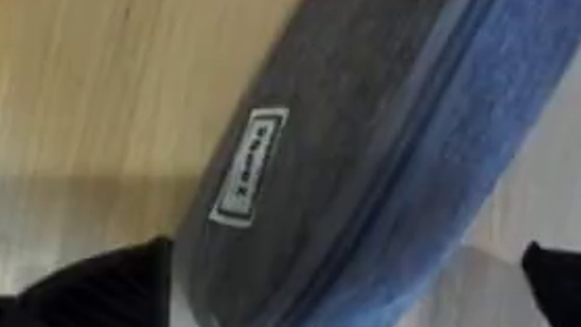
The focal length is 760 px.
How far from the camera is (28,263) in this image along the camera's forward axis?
25.4 centimetres

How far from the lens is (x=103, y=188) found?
10.31 inches

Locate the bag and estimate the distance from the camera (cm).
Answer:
(430, 90), 20.8 cm

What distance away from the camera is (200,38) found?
276 mm

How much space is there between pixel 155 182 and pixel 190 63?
0.04 metres

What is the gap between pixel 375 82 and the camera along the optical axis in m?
0.21

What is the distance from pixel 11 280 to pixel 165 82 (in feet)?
0.29

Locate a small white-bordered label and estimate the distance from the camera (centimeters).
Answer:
(248,171), 23.1 centimeters

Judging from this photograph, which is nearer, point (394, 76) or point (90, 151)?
point (394, 76)

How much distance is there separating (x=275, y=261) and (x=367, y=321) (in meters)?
0.03

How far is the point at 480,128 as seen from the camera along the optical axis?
0.22 metres

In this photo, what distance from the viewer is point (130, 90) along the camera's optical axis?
269mm

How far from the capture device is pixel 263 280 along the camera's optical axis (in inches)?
8.31

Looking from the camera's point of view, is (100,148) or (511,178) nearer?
(100,148)

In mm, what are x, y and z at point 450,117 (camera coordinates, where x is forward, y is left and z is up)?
(211, -41, 12)

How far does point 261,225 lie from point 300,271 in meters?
0.02

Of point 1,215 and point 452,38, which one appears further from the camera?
point 1,215

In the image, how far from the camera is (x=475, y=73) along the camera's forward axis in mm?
214

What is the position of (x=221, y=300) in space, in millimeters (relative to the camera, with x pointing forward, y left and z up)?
(219, 20, -40)
